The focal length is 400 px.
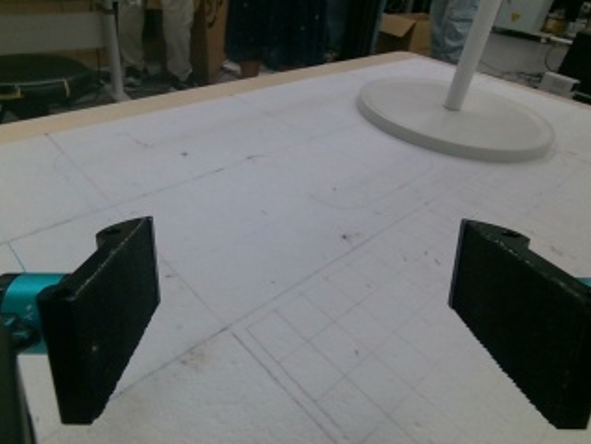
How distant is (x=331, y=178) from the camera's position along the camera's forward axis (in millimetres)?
333

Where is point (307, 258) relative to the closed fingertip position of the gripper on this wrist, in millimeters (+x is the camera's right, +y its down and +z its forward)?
(6, 15, 135)

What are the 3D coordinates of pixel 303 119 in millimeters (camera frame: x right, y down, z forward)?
(8, -109, 428)

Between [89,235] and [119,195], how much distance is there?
0.154 feet

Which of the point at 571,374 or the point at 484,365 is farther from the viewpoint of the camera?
the point at 484,365

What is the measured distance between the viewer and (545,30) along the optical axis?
3952mm

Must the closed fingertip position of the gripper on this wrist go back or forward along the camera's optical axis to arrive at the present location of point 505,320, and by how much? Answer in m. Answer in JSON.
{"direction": "back", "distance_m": 0.030}

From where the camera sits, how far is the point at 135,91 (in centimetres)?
207.1

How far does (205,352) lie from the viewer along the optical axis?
0.185m

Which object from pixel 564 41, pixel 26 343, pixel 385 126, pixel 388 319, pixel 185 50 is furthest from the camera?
pixel 564 41

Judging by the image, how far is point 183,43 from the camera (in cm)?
211.1

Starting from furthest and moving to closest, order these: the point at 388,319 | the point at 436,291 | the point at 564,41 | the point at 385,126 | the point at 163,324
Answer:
the point at 564,41 → the point at 385,126 → the point at 436,291 → the point at 388,319 → the point at 163,324

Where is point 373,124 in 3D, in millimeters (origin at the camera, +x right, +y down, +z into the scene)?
(83, -104, 438)

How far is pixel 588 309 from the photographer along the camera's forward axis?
0.066 meters

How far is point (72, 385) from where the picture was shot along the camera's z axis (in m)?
0.067

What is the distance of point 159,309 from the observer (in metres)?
0.201

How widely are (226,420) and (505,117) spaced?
44.6cm

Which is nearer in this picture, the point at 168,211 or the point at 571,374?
the point at 571,374

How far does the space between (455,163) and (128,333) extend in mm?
358

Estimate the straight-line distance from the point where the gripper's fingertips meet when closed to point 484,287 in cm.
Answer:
4.7

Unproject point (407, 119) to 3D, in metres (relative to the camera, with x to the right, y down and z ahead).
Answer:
(0.115, -0.107, 0.427)

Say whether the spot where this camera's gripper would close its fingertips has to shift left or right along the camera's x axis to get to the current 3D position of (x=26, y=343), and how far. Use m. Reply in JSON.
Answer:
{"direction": "left", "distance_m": 0.050}

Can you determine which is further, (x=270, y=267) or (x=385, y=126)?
(x=385, y=126)

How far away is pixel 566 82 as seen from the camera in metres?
2.270

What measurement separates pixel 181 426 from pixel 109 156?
0.770 ft

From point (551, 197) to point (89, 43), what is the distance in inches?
74.44

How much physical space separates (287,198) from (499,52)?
3.973 meters
